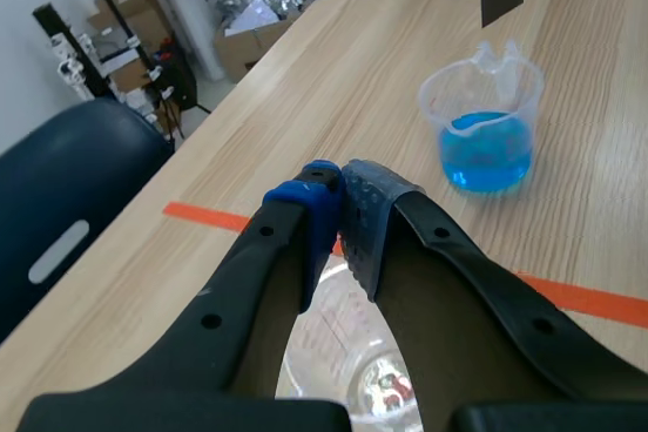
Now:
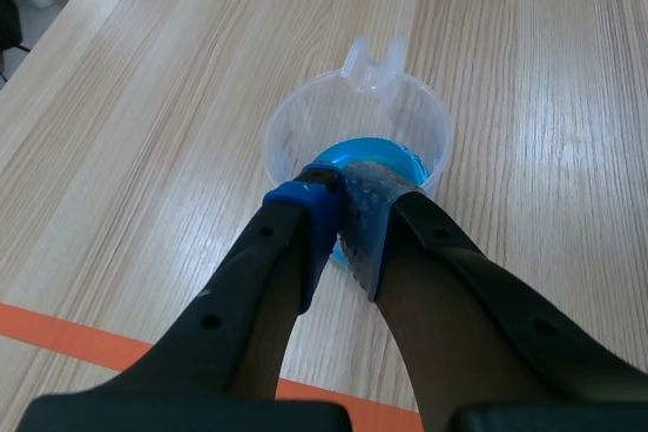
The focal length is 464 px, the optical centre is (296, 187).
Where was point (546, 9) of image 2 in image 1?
[644, 40]
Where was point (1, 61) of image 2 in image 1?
[180, 119]
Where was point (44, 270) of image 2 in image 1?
[253, 196]
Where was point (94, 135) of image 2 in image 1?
[288, 124]
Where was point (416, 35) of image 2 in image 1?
[532, 60]
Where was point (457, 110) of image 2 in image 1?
[561, 105]
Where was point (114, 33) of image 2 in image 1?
[303, 66]
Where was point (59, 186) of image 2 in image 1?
[263, 151]
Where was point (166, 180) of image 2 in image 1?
[339, 148]
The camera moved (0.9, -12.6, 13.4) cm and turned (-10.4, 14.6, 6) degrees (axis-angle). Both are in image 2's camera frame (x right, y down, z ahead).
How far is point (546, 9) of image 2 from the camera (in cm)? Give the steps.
In image 1: (644, 40)
Lens distortion: small
Without the rotation = (644, 40) rotated by (10.4, -14.6, -6) degrees = (485, -60)
Parallax in y = -60 - 9 = -69 px
Pixels from centre = -60 - 187 = -247 px
Depth = (focal length * move down - pixels from centre * move ahead) / parallax = (464 * (-12.6) - (-247) * 13.4) / (-69) = (-5846.4 - (-3309.8)) / (-69) = -2536.6 / (-69) = 36.8 cm
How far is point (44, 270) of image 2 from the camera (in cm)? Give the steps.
In image 1: (253, 196)
Lens distortion: small
Without the rotation = (253, 196) rotated by (10.4, -14.6, -6) degrees = (123, 120)
Parallax in y = 120 - 270 = -150 px
Pixels from centre = 120 - 187 = -67 px
Depth = (focal length * move down - pixels from centre * move ahead) / parallax = (464 * (-12.6) - (-67) * 13.4) / (-150) = (-5846.4 - (-897.8)) / (-150) = -4948.6 / (-150) = 33.0 cm
